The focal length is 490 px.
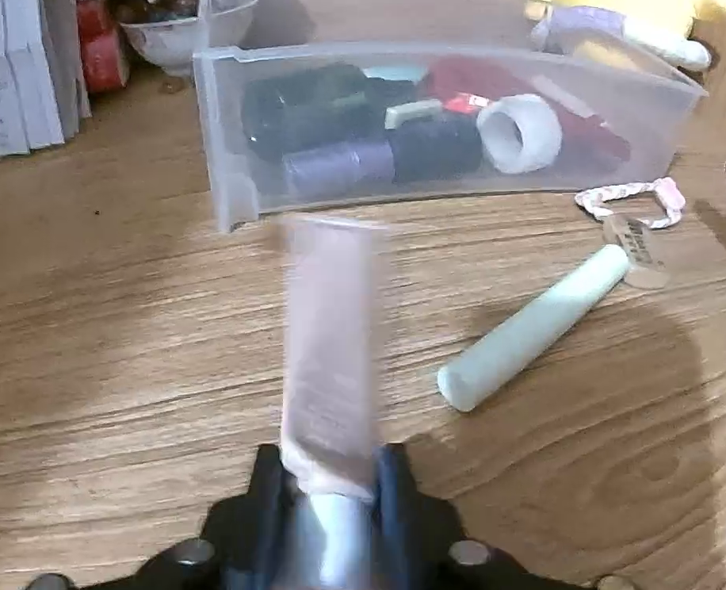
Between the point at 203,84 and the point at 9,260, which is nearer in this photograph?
the point at 203,84

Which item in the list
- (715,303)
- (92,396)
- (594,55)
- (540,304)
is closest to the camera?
(92,396)

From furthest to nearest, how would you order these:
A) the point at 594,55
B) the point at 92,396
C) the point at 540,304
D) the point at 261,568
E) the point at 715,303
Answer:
the point at 594,55 > the point at 715,303 > the point at 540,304 > the point at 92,396 > the point at 261,568

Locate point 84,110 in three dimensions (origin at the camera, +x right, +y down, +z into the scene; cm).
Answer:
(-18.6, -13.1, 27.7)

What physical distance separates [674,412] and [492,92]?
142 mm

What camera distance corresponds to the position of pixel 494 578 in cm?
6.6

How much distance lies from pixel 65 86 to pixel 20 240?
4.64 inches

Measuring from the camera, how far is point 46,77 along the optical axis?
0.217 m

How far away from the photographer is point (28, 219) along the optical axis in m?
0.203

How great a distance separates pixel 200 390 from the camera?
0.470 ft

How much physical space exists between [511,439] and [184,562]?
10.2 centimetres

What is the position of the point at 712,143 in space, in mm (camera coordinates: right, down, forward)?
(318, -145, 345)

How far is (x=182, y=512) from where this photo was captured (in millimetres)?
115

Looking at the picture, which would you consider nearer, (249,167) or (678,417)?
(678,417)

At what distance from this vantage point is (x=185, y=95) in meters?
0.303

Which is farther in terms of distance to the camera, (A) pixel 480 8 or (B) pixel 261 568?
(A) pixel 480 8

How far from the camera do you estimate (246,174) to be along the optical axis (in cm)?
18.3

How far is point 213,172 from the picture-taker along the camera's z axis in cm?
17.5

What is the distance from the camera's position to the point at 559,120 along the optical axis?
0.202 meters

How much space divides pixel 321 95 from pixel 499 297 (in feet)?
0.327

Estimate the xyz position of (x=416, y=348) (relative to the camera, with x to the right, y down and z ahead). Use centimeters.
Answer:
(1.8, 1.8, 16.0)

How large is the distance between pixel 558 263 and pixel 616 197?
7.9 cm

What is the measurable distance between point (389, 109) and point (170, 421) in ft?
0.450
